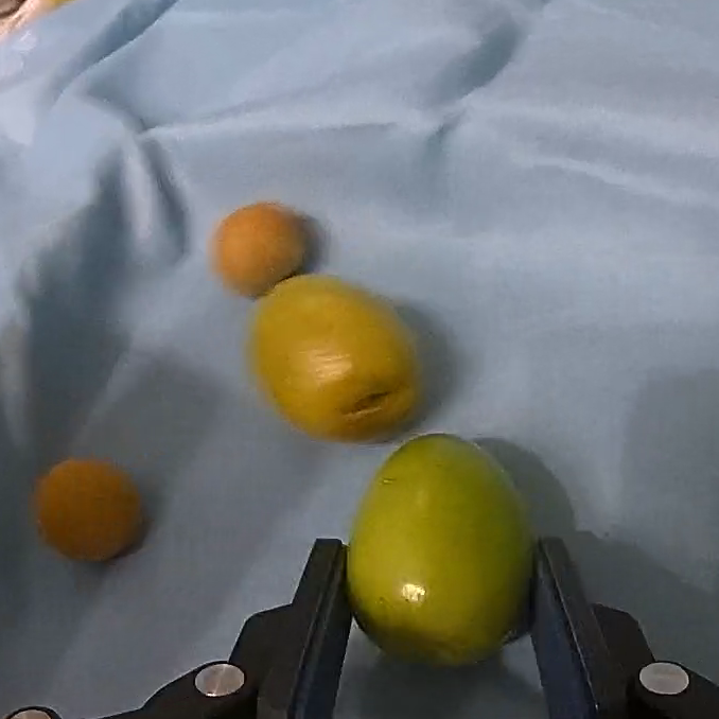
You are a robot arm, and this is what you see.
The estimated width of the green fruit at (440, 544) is 3.1 cm.
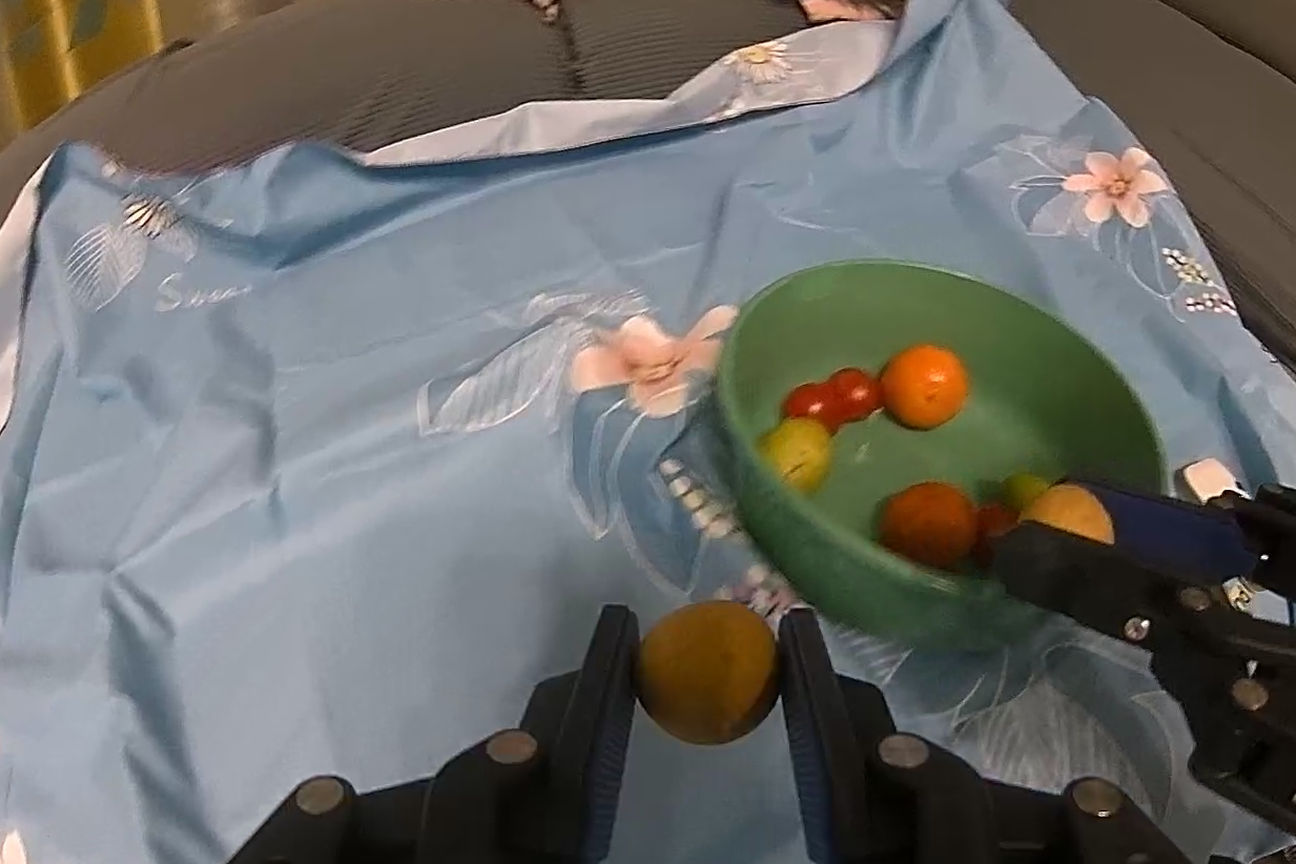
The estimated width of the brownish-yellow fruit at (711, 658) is 2.3 cm.
